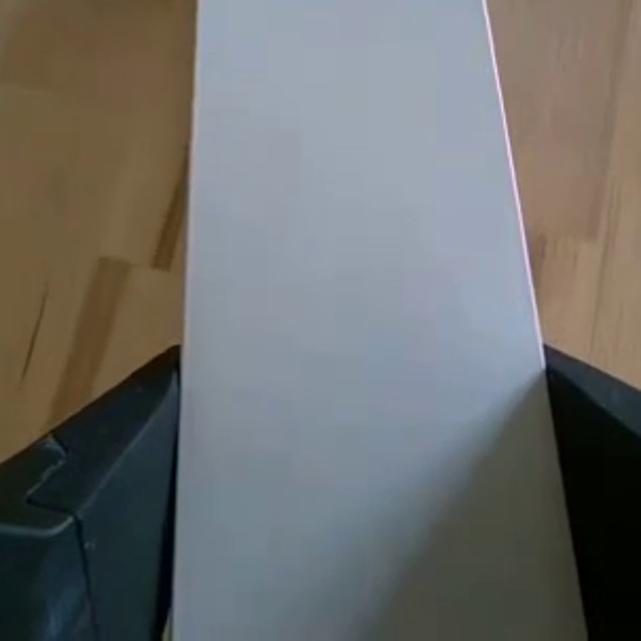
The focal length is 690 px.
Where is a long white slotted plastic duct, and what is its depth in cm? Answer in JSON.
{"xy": [373, 521], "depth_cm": 8.2}
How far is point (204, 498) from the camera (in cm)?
8.3
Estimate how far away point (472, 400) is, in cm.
8.8
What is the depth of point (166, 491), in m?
0.08
